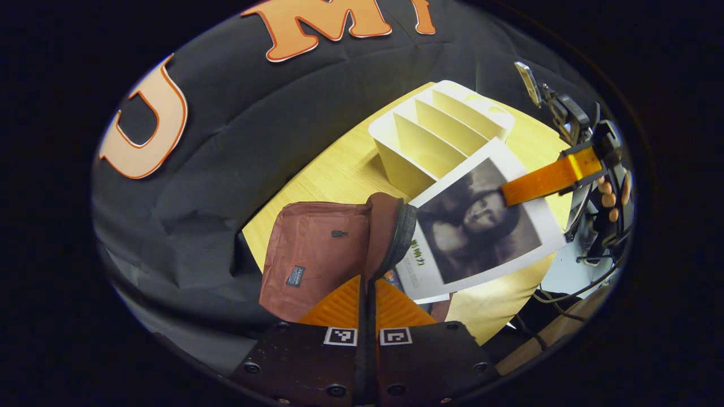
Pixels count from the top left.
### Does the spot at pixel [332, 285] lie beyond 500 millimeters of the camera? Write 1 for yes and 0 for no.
0

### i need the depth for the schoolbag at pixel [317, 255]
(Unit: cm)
32.6 centimeters

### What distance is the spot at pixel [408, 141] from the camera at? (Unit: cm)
40.9 centimeters

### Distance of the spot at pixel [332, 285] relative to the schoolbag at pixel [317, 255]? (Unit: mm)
72 millimeters

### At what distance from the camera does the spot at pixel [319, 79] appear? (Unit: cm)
30.5 centimeters

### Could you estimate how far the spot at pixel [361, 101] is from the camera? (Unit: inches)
19.7 inches

